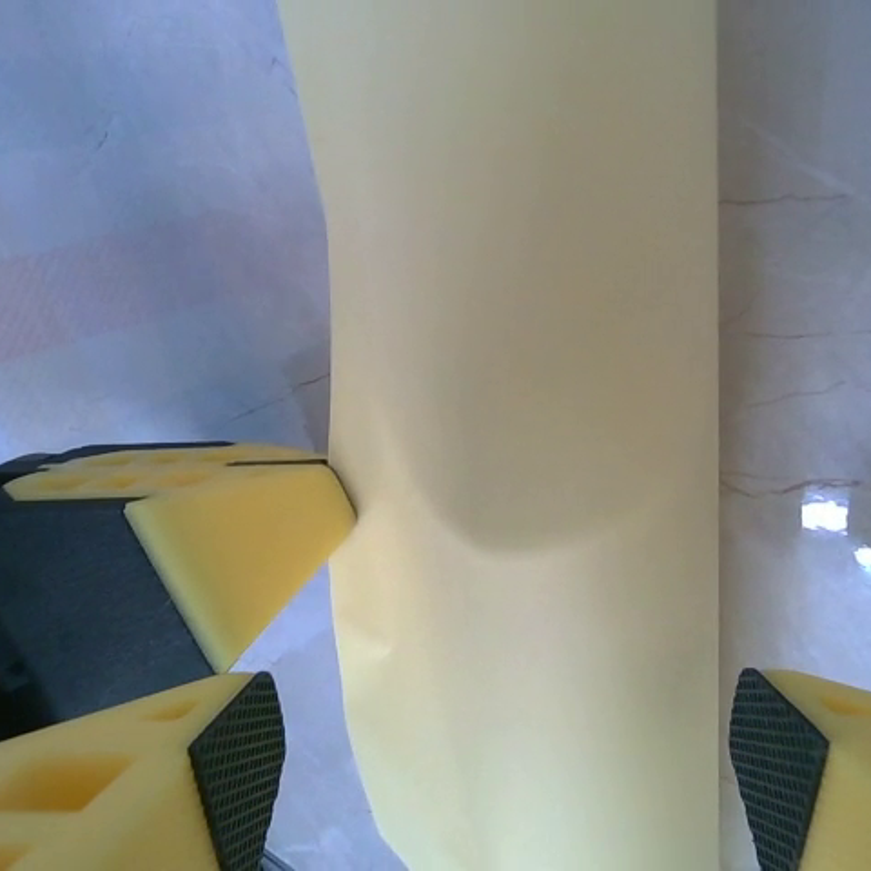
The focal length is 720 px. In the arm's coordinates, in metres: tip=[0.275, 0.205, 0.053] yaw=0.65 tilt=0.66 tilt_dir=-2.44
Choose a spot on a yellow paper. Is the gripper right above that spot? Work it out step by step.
Yellow paper: at (516, 153)
Going straight down, the gripper lands at: (646, 557)
Error right in the picture: about -0.028 m
Error up in the picture: about 0.062 m
Picture right, in the arm's axes = (cos(yaw), sin(yaw)) = (cos(0.65), sin(0.65)) = (0.796, 0.605)
Picture up, in the arm's axes = (-sin(yaw), cos(yaw)) = (-0.605, 0.796)
Move = error right * picture right + error up * picture up = -0.028 * (0.796, 0.605) + 0.062 * (-0.605, 0.796) = (-0.060, 0.032) m
Goal = tip + move = (0.275, 0.205) + (-0.060, 0.032) = (0.215, 0.237) m
Distance to move = sqrt((-0.060)^2 + 0.032^2) = 0.068 m
Lined up (within 0.02 m)? 0.068 >= 0.02, so no
